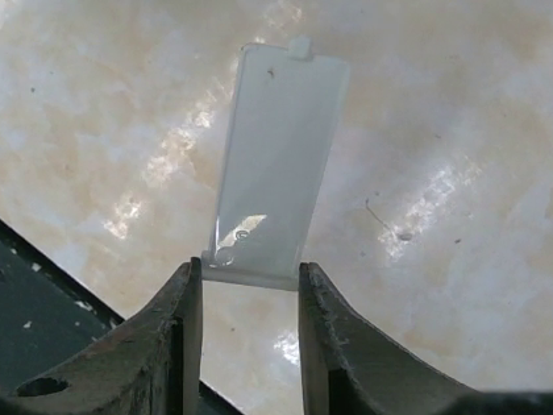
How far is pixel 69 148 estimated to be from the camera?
200 mm

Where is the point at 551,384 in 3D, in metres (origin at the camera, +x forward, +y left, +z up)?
(0.212, -0.101, -0.065)

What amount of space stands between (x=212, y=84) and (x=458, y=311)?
119mm

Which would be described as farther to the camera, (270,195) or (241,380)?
(241,380)

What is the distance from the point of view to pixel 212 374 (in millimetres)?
219

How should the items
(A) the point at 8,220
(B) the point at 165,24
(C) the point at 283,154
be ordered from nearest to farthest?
(C) the point at 283,154 → (B) the point at 165,24 → (A) the point at 8,220

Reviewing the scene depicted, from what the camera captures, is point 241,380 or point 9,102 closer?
point 9,102

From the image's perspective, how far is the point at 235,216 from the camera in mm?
137

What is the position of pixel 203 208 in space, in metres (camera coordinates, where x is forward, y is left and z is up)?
(0.203, 0.026, 0.000)

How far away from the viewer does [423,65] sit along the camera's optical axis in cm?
18.7

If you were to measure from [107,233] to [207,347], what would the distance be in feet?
0.186

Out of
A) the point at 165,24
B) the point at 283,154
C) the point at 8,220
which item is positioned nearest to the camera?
the point at 283,154

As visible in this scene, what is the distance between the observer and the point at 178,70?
7.53 inches

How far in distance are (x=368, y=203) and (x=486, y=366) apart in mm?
77

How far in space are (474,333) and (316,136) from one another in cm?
12.0

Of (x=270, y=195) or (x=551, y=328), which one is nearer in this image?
(x=270, y=195)

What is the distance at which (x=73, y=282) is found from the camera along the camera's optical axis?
21.4cm

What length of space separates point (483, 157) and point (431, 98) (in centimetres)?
2.7

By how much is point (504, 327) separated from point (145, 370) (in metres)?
0.164

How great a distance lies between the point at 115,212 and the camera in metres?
0.205

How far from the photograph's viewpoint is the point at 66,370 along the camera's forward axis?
0.270 feet

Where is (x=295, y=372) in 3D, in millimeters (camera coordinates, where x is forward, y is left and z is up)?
(217, -7, -62)

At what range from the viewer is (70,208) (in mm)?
206
